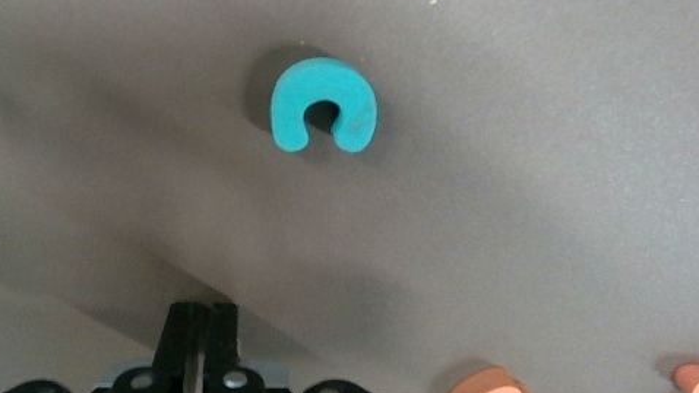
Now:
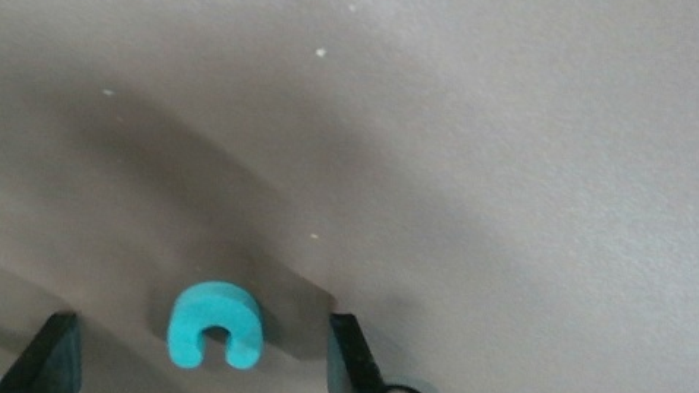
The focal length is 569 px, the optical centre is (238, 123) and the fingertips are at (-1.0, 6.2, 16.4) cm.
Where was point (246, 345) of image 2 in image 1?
[359, 122]
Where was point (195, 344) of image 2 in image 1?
[300, 122]
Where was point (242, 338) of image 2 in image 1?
[353, 114]
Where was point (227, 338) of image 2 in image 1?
[334, 120]
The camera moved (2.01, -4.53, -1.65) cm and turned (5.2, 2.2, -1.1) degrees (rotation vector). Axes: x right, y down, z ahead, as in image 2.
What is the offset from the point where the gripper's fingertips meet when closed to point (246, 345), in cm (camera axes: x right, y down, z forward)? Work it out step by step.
In image 1: (359, 122)
Lens distortion: small
With the camera's turn undone = (359, 122) rotated by (-5.2, -2.2, 1.1) degrees = (336, 176)
Parallax in y = 176 - 345 = -169 px
Pixels from centre = 176 - 123 = 53 px
Depth = (focal length × move down - pixels from centre × move ahead) / parallax = (569 × (-4.53) - 53 × (-1.65)) / (-169) = (-2577.57 - (-87.45)) / (-169) = -2490.12 / (-169) = 14.7 cm
Right of the camera = (x - centre x) × depth / focal length = (246 - 238) × 14.7 / 569 = 0.2 cm
Down from the camera = (y - centre y) × depth / focal length = (345 - 123) × 14.7 / 569 = 5.7 cm
Offset = (right, down, depth) - fingertips = (0.2, 5.7, 14.7) - (-1.0, 6.2, 16.4) = (1.2, -0.5, -1.7) cm
Between the fingers? yes
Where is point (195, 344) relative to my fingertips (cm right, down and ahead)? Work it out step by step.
In image 1: (300, 122)
Lens distortion: small
With the camera's turn undone = (300, 122) rotated by (-5.2, -2.2, 1.1) degrees = (278, 175)
Parallax in y = 175 - 344 = -169 px
Pixels from centre = 175 - 123 = 52 px
Depth = (focal length × move down - pixels from centre × move ahead) / parallax = (569 × (-4.53) - 52 × (-1.65)) / (-169) = (-2577.57 - (-85.8)) / (-169) = -2491.77 / (-169) = 14.7 cm
Right of the camera = (x - centre x) × depth / focal length = (195 - 238) × 14.7 / 569 = -1.1 cm
Down from the camera = (y - centre y) × depth / focal length = (344 - 123) × 14.7 / 569 = 5.7 cm
Offset = (right, down, depth) - fingertips = (-1.1, 5.7, 14.7) - (-1.0, 6.2, 16.4) = (-0.1, -0.5, -1.7) cm
Between the fingers? yes
